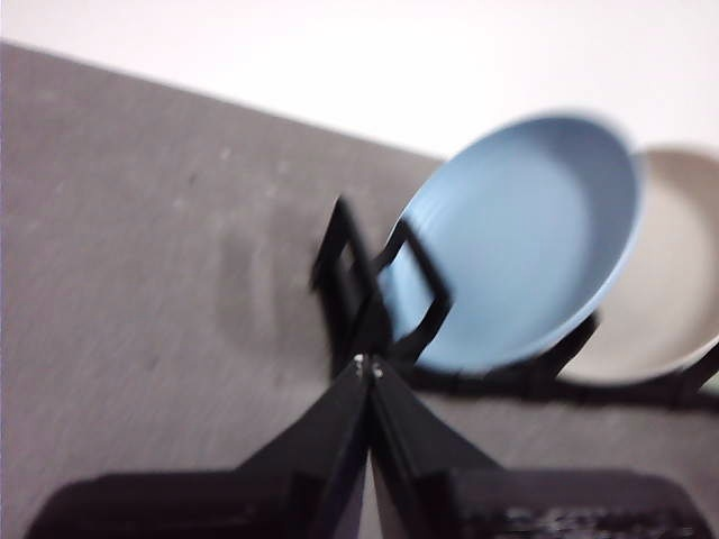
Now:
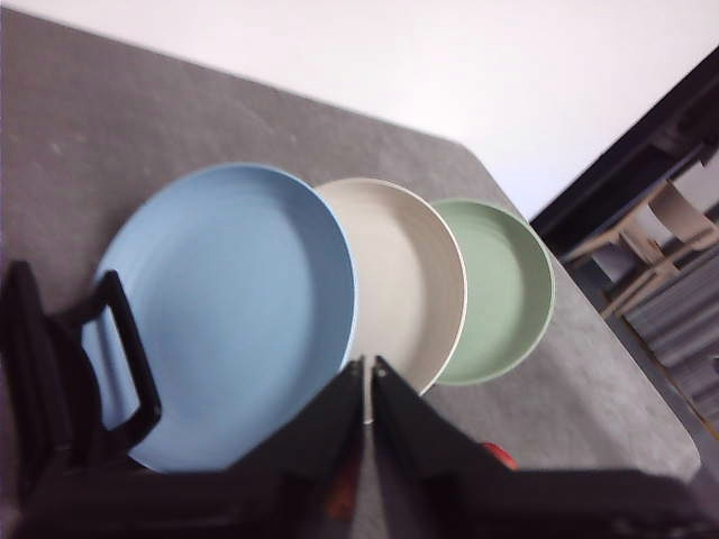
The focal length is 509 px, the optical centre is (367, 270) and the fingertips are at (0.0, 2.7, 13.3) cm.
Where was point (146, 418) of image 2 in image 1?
[442, 307]
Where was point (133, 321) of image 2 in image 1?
[426, 246]
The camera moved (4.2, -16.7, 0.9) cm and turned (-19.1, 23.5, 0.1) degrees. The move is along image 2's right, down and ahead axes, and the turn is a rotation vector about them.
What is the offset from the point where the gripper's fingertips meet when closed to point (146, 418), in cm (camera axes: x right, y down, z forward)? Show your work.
Match in image 1: (442, 307)
Lens distortion: small
Without the rotation = (442, 307) rotated by (19.1, -23.5, -0.1) degrees = (226, 130)
Shift in y = 130 − 418 = -288 px
Pixels from centre = 130 − 270 = -140 px
Depth = (focal length × move down − pixels from centre × move ahead) / shift = (509 × (-16.7) − (-140) × 0.9) / (-288) = (-8500.3 − (-126)) / (-288) = -8374.3 / (-288) = 29.1 cm
Right of the camera = (x − centre x) × depth / focal length = (146 − 367) × 29.1 / 509 = -12.6 cm
Down from the camera = (y − centre y) × depth / focal length = (418 − 270) × 29.1 / 509 = 8.5 cm
Offset = (right, down, depth) − fingertips = (-12.6, 8.5, 29.1) − (0.0, 2.7, 13.3) = (-12.6, 5.8, 15.8) cm
If I closed now, would that point be between the fingertips? no
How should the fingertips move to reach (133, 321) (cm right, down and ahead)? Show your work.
Match in image 1: (426, 246)
Lens distortion: small
Without the rotation = (426, 246) rotated by (19.1, -23.5, -0.1) degrees = (206, 59)
Shift in y = 59 − 321 = -262 px
Pixels from centre = 59 − 270 = -211 px
Depth = (focal length × move down − pixels from centre × move ahead) / shift = (509 × (-16.7) − (-211) × 0.9) / (-262) = (-8500.3 − (-189.9)) / (-262) = -8310.4 / (-262) = 31.7 cm
Right of the camera = (x − centre x) × depth / focal length = (133 − 367) × 31.7 / 509 = -14.6 cm
Down from the camera = (y − centre y) × depth / focal length = (321 − 270) × 31.7 / 509 = 3.2 cm
Offset = (right, down, depth) − fingertips = (-14.6, 3.2, 31.7) − (0.0, 2.7, 13.3) = (-14.6, 0.5, 18.4) cm
If I closed now, would that point be between the fingertips? no
